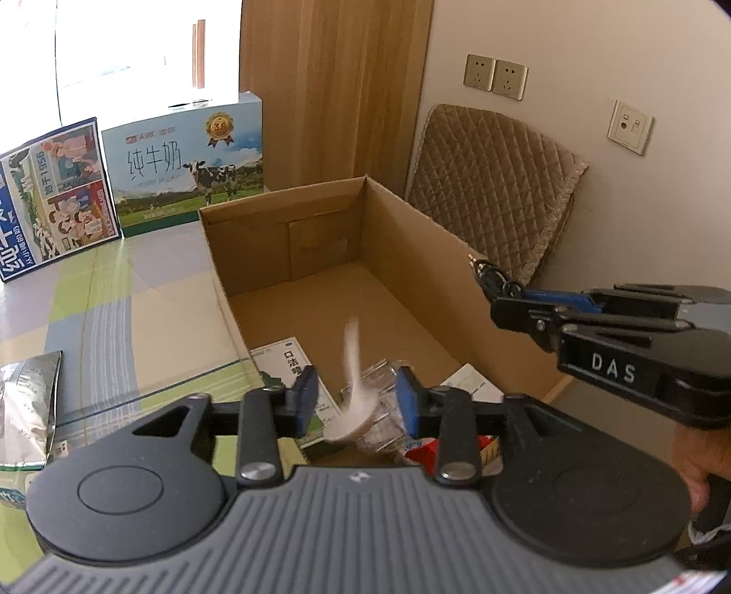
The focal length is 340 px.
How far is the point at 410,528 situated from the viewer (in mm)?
46

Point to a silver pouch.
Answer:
(28, 407)

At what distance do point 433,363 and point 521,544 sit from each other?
31.9 cm

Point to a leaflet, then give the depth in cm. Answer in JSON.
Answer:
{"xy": [286, 361], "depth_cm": 29.8}

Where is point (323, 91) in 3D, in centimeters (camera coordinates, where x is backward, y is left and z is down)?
(-64.7, 7.8, -43.1)

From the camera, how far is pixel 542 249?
0.591m

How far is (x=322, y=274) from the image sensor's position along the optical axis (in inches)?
17.53

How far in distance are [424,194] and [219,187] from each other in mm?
502

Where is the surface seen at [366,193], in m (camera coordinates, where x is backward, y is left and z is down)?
(-0.406, -0.008, -0.119)

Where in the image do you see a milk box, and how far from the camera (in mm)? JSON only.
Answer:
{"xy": [183, 169], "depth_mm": 466}

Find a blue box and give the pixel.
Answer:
(50, 197)

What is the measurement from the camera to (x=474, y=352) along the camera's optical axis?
324mm

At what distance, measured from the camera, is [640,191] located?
1.459 ft

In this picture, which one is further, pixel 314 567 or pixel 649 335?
pixel 649 335

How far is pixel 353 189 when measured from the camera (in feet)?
1.294

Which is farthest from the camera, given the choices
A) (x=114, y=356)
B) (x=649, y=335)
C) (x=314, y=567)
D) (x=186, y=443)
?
(x=114, y=356)

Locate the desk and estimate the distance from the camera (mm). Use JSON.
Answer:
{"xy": [151, 293], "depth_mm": 390}

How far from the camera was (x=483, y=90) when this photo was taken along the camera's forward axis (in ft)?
2.125

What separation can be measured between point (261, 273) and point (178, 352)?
0.445ft

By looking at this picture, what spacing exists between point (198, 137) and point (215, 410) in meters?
0.494

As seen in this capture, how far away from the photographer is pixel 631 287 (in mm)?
148

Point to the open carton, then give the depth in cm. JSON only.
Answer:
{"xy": [283, 238], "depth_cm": 38.6}

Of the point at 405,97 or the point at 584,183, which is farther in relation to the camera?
the point at 405,97
